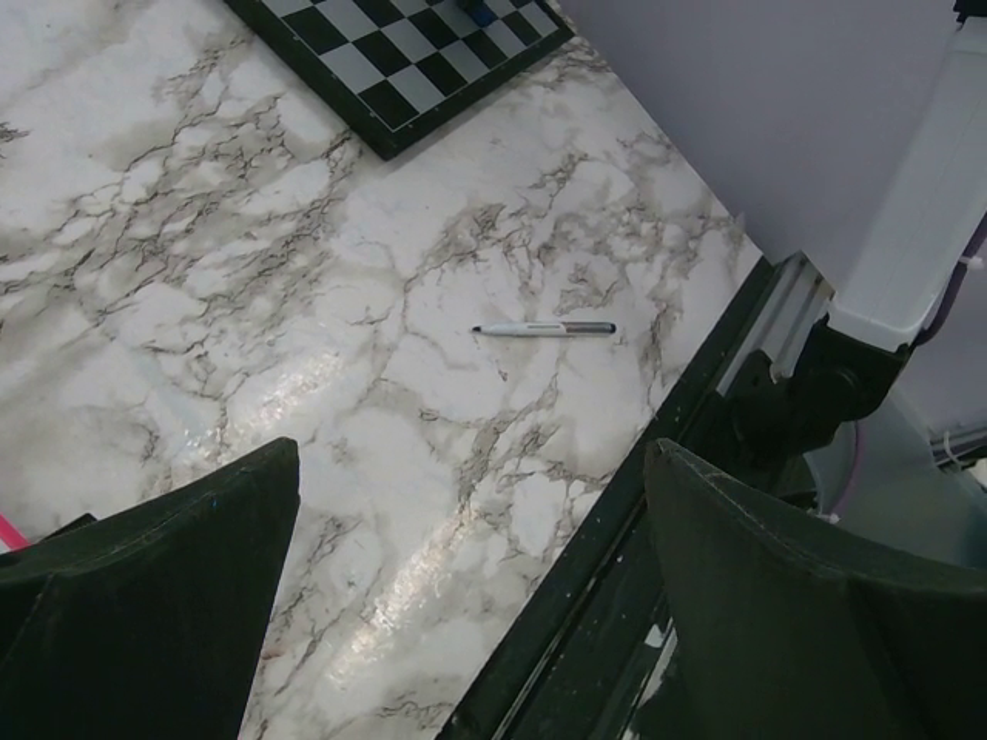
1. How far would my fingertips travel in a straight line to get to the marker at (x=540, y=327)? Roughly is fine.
I'd put it at 30 centimeters.
